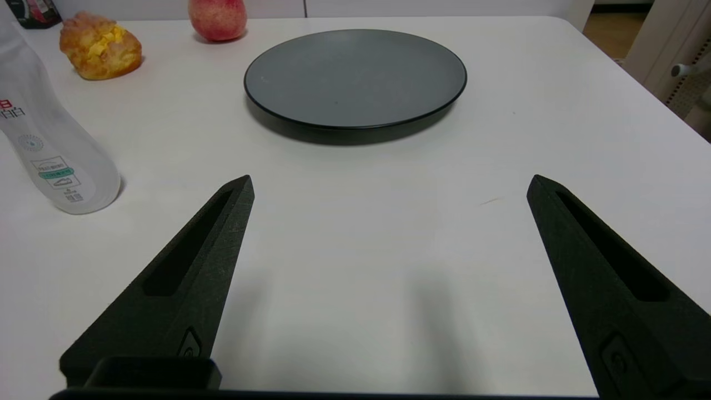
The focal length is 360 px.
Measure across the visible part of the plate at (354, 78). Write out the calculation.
Real size ≈ 21.8 cm
Opposite edges: (244, 79), (466, 79)
Size in pixels = 466 − 244 = 222 px
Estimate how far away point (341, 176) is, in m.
0.288
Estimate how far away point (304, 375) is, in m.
0.180
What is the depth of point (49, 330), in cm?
19.8
